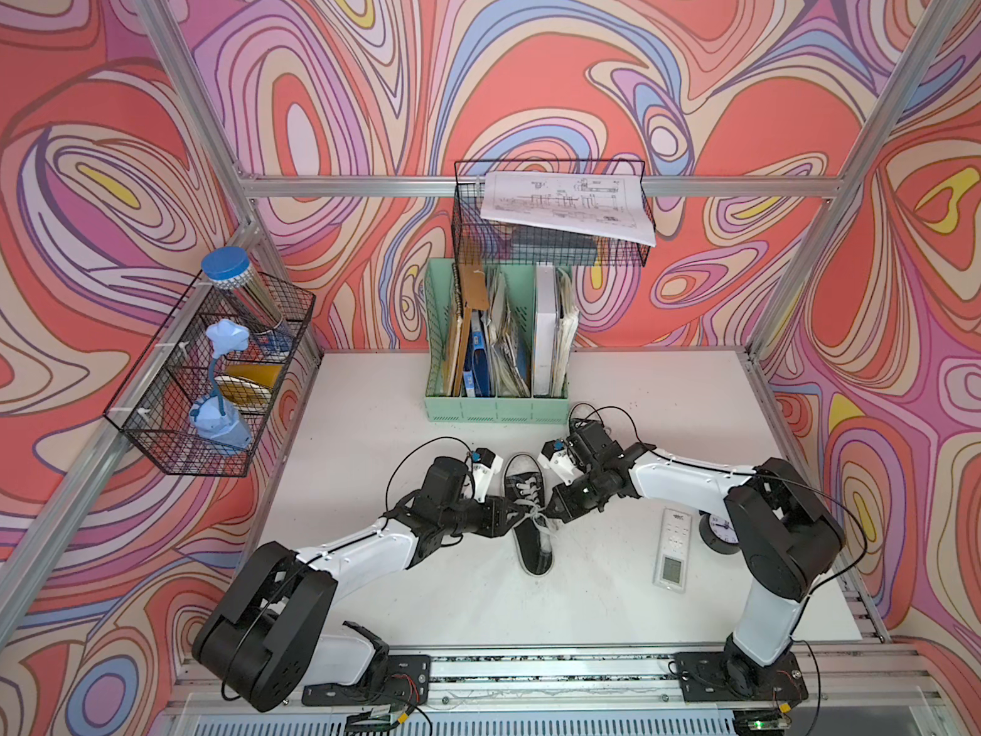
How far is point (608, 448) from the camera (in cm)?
76.1
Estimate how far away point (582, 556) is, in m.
0.882
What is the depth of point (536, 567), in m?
0.829
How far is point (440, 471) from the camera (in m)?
0.692
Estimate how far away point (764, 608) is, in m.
0.569
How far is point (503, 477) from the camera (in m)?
0.963
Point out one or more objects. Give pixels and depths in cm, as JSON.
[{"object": "white book in organizer", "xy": [541, 386], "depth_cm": 109.8}, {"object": "white remote control", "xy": [671, 559], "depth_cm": 85.9}, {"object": "green perforated file organizer", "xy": [439, 407], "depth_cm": 104.0}]
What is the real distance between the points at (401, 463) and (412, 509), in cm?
9.7
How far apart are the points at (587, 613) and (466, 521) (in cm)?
29.0
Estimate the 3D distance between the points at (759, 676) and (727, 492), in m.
0.322
